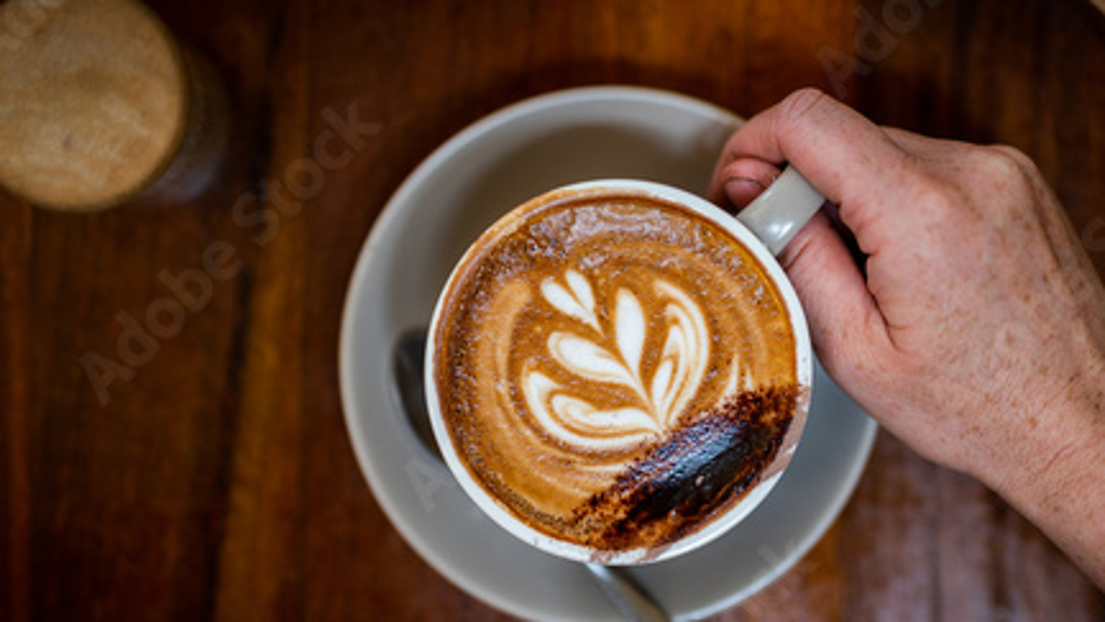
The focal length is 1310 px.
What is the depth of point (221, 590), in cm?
39.4
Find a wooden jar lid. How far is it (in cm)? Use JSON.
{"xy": [75, 95], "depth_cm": 36.9}
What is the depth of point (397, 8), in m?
0.396
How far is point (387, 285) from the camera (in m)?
0.372
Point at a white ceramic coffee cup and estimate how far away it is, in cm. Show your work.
Position in the image: (743, 229)
Edge pixels: (517, 536), (799, 177)
Apparent size = sqrt((799 - 517)^2 + (536 - 177)^2) = 457 px
Physical size ≈ 11.4 cm
Distance = focal length * physical size / apparent size = 1310 * 11.4 / 457 = 32.7 cm
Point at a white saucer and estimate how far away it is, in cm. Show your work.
Position in the image: (413, 293)
Edge pixels: (464, 134), (679, 620)
Apparent size = sqrt((679 - 464)^2 + (620 - 134)^2) = 531 px
Physical size ≈ 15.0 cm
Distance = focal length * physical size / apparent size = 1310 * 15.0 / 531 = 37.0 cm
